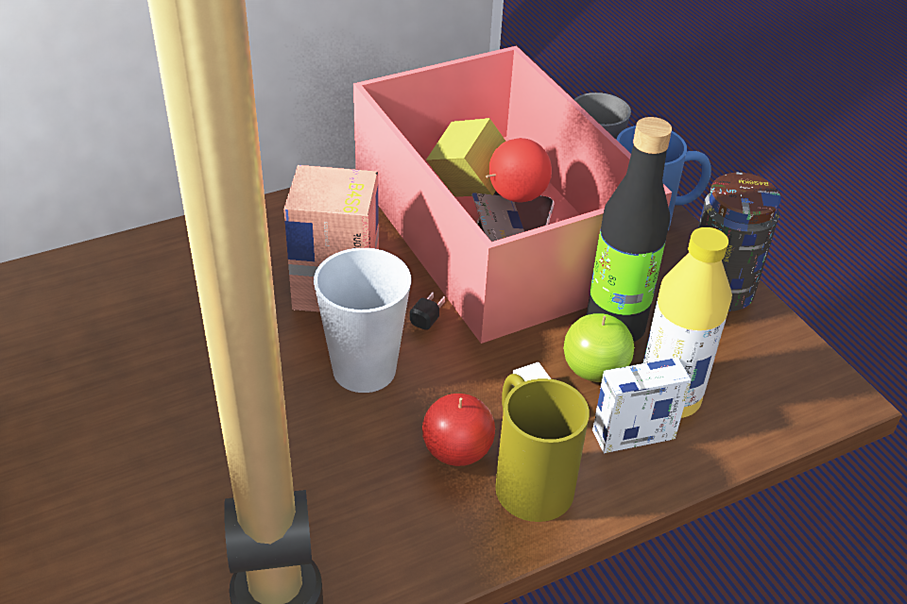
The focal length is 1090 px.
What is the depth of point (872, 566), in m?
1.73
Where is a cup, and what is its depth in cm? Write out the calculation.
Position in the image: (363, 331)
Edge pixels: (355, 249), (385, 386)
Size in the image = √((385 − 355)² + (386 − 249)²) = 140 px
Physical size ≈ 12.9 cm
Distance from the camera = focal length × physical size ÷ size in the image = 1090 × 12.9 ÷ 140 = 100.4 cm
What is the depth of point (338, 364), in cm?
98.2
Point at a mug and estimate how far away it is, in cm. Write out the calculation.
Position in the image: (538, 462)
Edge pixels: (529, 520), (549, 379)
Size in the image = √((549 − 529)² + (520 − 379)²) = 142 px
Physical size ≈ 11.9 cm
Distance from the camera = focal length × physical size ÷ size in the image = 1090 × 11.9 ÷ 142 = 91.3 cm
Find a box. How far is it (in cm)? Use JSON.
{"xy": [641, 404], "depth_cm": 92.6}
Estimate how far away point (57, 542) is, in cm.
87.0
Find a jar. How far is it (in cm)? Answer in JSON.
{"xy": [744, 228], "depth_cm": 102.4}
